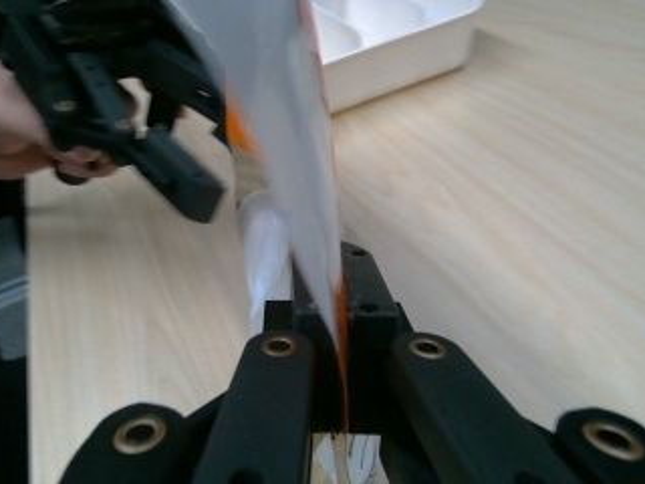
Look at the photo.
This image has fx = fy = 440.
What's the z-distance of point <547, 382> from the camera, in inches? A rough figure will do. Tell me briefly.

Point <547, 382> sits 8 inches from the camera.

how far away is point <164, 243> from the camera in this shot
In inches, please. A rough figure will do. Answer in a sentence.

In this image, the depth of point <164, 243> is roughly 11 inches.

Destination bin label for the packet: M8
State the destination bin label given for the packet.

M8

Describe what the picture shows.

A black gripper holds a thin white and orange packet over a light wood-grain table, with a white tray behind it and a hand holding another black gripper on the left.

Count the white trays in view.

One

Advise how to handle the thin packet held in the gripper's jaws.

Grip gently, avoid tearing it

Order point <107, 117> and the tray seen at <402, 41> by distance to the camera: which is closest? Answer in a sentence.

Looking at point <107, 117> and the tray seen at <402, 41>, what sits nearer the lens is point <107, 117>.

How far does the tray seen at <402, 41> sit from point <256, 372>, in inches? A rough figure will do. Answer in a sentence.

Taking depth into account, point <256, 372> and the tray seen at <402, 41> are 13 inches apart.

